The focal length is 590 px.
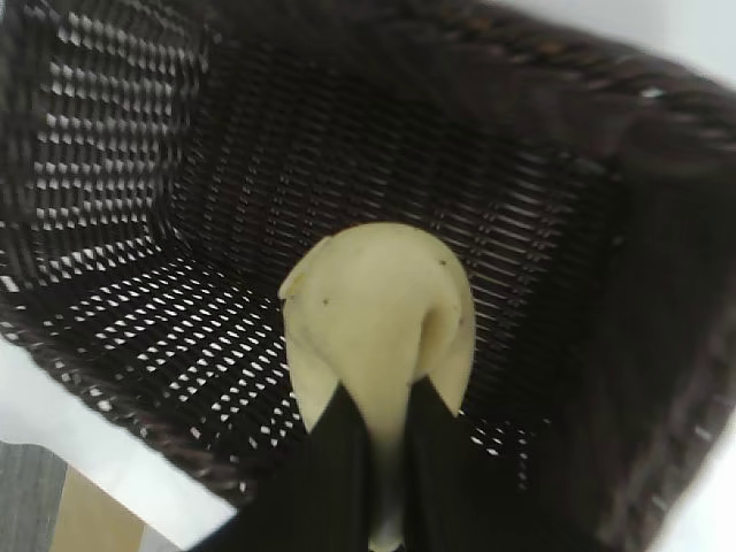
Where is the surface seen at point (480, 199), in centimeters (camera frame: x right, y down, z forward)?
(4.1, -2.4, 22.5)

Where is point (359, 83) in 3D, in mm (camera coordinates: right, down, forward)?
(-5, -72, 238)

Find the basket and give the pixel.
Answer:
(105, 151)

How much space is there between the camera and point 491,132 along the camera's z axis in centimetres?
22.2

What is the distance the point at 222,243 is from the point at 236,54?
3.29 inches

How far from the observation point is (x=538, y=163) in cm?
21.7

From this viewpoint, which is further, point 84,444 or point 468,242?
point 84,444

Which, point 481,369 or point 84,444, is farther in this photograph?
point 84,444

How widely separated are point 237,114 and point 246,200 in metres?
0.038

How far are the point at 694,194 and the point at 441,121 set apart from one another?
9.1 cm

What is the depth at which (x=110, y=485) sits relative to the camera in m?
0.326

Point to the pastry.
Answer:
[375, 305]

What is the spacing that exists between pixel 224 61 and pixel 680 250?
0.197 meters

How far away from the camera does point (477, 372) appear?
0.237 metres

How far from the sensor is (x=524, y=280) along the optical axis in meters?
0.222

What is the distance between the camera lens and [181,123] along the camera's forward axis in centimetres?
27.1

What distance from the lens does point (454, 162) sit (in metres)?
0.226

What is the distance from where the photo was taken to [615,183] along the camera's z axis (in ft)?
0.687

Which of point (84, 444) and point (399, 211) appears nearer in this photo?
point (399, 211)
